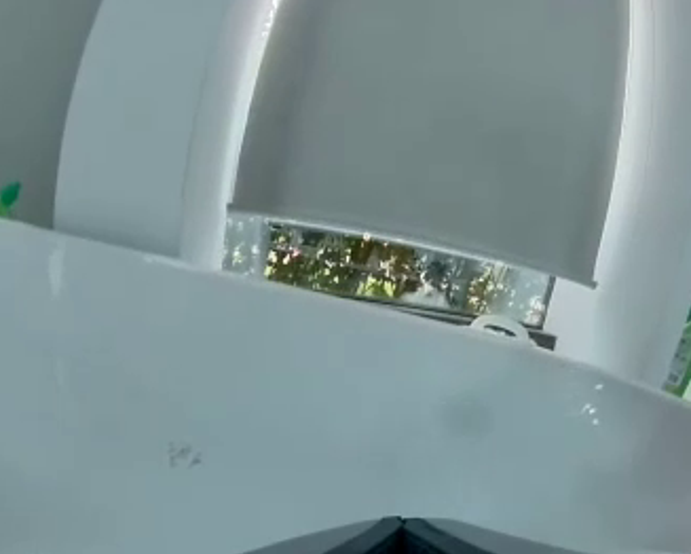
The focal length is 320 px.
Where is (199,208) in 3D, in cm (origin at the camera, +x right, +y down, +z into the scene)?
(-19.1, -9.5, 42.5)

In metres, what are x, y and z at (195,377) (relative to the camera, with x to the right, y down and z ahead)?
(-0.154, 0.094, 0.303)

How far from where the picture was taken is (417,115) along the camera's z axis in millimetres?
531

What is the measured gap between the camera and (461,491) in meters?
0.272

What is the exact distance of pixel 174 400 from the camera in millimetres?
301

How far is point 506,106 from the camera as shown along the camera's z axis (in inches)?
21.07

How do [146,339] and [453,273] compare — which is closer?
[146,339]

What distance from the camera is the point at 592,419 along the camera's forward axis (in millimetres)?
246

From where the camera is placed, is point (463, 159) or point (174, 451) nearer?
point (174, 451)

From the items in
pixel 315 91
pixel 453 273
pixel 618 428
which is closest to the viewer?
pixel 618 428

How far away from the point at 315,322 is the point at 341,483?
6.79 inches

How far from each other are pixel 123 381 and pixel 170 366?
0.200 ft

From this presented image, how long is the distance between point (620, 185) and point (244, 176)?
73.3 centimetres

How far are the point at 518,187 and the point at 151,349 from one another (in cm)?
61.6

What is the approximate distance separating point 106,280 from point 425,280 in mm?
733

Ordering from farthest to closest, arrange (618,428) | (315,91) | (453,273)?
(453,273) → (315,91) → (618,428)

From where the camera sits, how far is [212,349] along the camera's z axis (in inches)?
12.00

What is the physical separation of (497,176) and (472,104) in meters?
0.135

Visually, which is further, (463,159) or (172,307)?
(463,159)

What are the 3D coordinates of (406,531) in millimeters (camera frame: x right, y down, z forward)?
(17, 78, 76)

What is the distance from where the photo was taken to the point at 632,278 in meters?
0.495

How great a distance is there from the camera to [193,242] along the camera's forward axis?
1.371 feet

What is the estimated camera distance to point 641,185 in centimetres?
50.2
